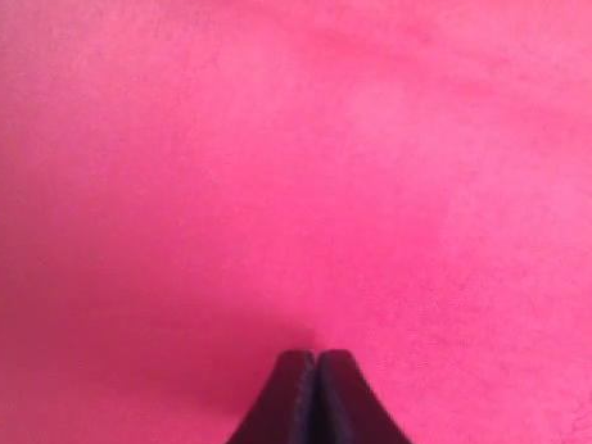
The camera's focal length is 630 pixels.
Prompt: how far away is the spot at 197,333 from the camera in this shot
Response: Somewhere near 0.116 metres.

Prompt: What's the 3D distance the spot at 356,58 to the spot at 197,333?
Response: About 0.057 metres.

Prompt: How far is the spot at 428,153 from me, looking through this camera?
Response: The camera is 0.112 metres from the spot at 428,153.

